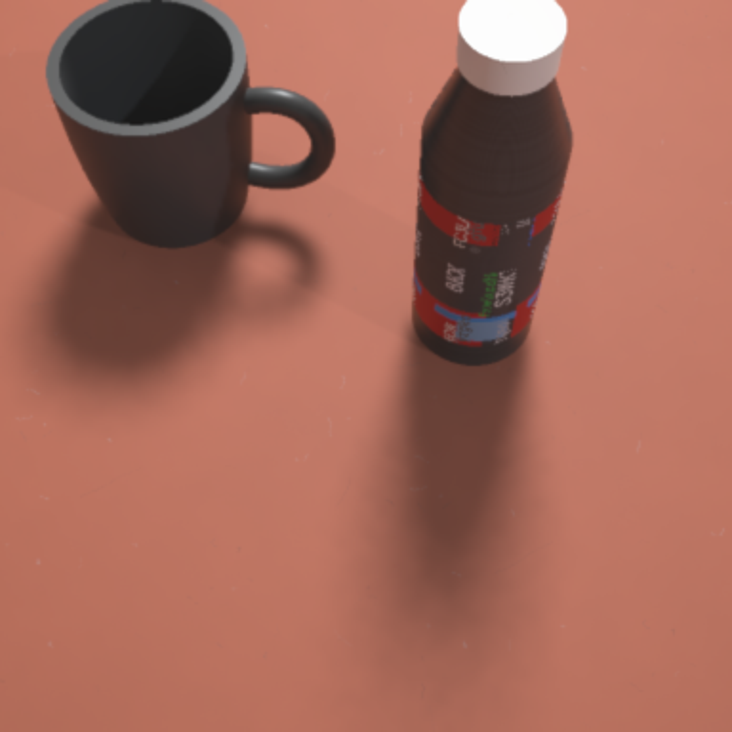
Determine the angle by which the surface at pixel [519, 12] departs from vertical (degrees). About 90°
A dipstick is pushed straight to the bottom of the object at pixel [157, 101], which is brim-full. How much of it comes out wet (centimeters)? About 7.4 centimeters
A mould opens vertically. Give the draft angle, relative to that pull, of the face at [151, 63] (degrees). About 4°
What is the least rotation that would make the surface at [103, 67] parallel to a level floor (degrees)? About 88°
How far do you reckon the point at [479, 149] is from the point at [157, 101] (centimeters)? About 18.9 centimeters
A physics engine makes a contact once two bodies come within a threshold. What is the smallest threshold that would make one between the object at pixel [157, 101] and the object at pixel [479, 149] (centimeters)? About 4.9 centimeters
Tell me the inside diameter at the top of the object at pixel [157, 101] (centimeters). About 6.5 centimeters
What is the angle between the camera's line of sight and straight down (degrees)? About 30°
